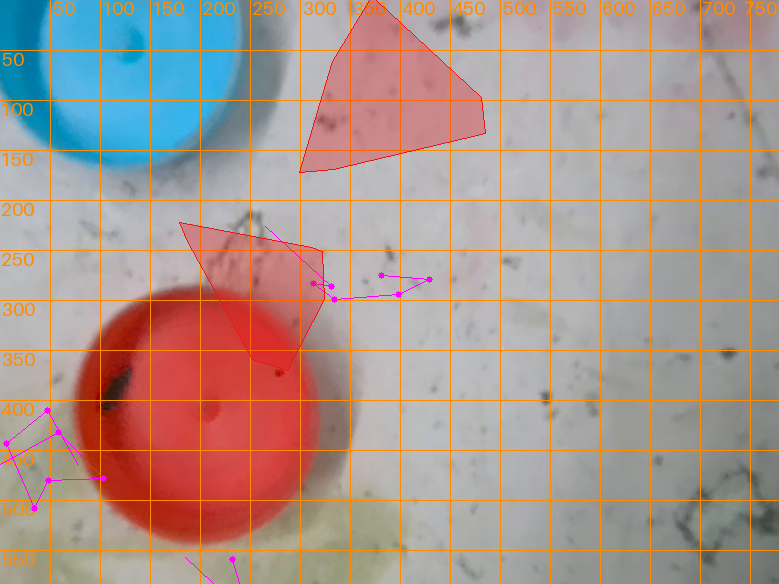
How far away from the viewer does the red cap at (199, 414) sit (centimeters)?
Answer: approx. 9.3cm
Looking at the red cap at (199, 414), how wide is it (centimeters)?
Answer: approx. 2.7cm
